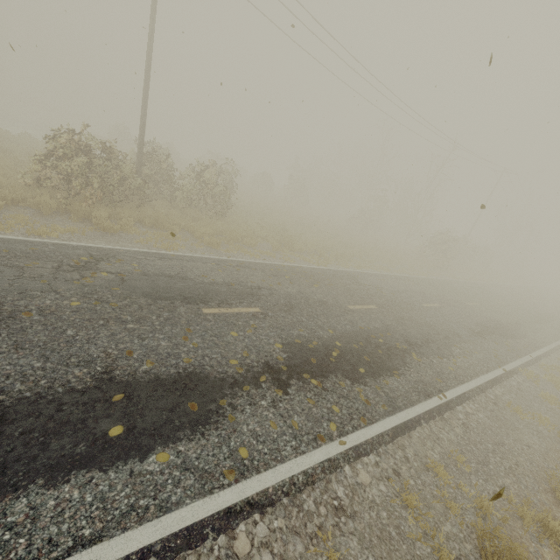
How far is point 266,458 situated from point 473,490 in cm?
357

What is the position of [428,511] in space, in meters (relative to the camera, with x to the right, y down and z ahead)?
(2.10, 3.27, 3.96)

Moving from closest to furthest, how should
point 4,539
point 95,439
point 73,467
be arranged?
point 4,539 < point 73,467 < point 95,439

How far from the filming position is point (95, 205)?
10.4 m

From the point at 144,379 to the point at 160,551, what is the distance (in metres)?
2.06

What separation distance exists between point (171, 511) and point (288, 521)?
1349mm

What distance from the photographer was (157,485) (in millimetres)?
3043

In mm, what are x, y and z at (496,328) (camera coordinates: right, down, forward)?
(9855, 2210, 12742)

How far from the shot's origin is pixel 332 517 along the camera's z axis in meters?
3.48

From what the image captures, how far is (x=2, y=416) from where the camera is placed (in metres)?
3.12

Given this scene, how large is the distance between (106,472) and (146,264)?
5497 millimetres

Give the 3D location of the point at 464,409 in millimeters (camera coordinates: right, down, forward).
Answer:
(4255, 2982, 6469)

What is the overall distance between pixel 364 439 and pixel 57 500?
4017 millimetres

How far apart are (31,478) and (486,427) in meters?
7.90

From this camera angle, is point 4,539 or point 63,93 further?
point 63,93

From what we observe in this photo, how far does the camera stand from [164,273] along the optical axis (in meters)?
7.39

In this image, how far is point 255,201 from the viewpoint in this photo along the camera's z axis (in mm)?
26000

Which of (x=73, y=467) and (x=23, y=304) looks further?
(x=23, y=304)

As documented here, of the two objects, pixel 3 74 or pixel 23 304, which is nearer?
pixel 23 304

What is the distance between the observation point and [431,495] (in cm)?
420

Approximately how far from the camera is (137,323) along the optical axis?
204 inches

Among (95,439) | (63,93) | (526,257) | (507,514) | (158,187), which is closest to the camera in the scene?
(95,439)
